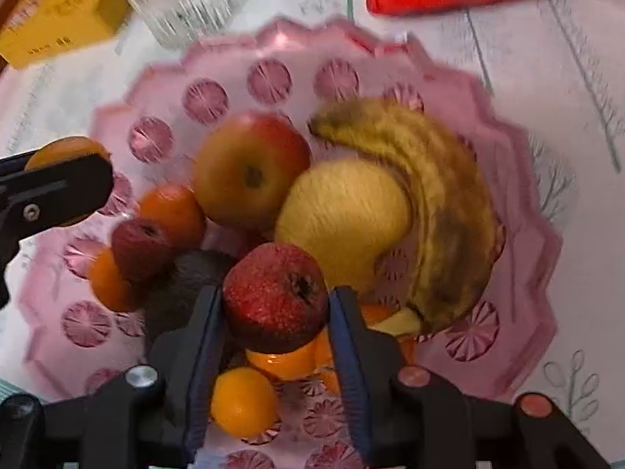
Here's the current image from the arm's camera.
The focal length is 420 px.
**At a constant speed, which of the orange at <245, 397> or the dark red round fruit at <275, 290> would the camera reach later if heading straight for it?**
The orange

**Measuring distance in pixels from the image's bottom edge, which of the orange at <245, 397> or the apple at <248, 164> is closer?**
The orange

